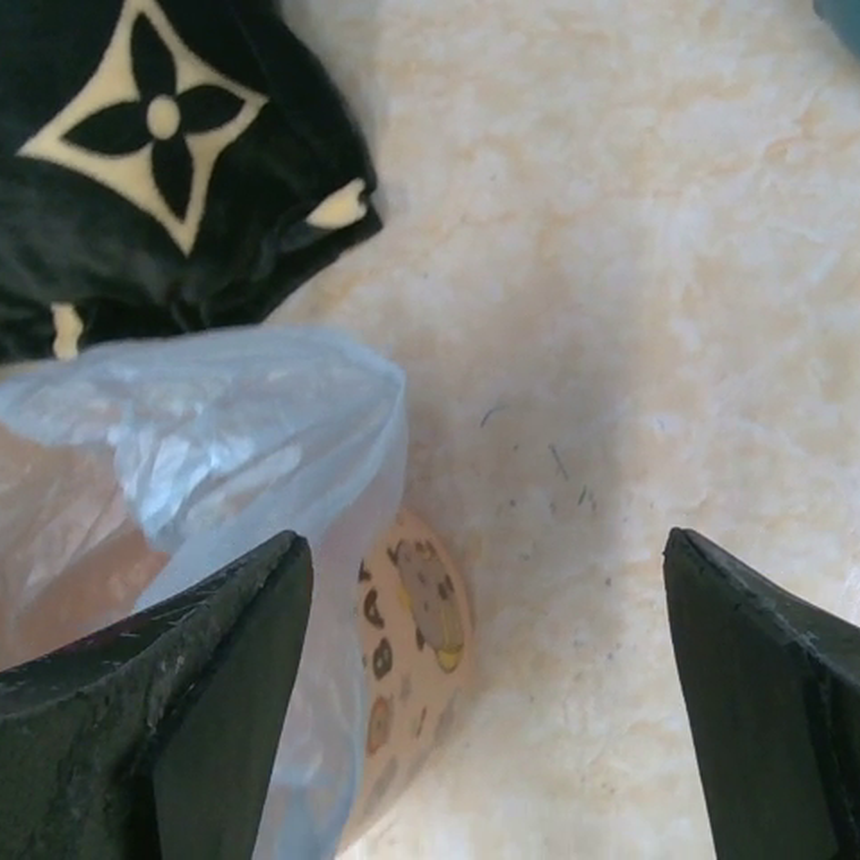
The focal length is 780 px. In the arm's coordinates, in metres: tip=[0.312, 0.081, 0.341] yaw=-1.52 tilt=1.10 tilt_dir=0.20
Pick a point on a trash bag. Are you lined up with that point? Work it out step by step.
Trash bag: pixel (77, 493)
Spot straight below the gripper: (650, 580)
Error right in the image ≈ -0.246 m
Error up in the image ≈ 0.036 m
Image right, in the arm's axes = (cos(yaw), sin(yaw)) = (cos(-1.52), sin(-1.52)) = (0.051, -0.999)
Image up, in the arm's axes = (-sin(yaw), cos(yaw)) = (0.999, 0.051)
Move = error right · image right + error up · image up = -0.246 · (0.051, -0.999) + 0.036 · (0.999, 0.051) = (0.023, 0.248) m
New position = tip + move = (0.312, 0.081) + (0.023, 0.248) = (0.335, 0.329) m
Length of the move = √(0.023² + 0.248²) = 0.249 m
Lined up (within 0.02 m)? 0.249 ≥ 0.02, so no
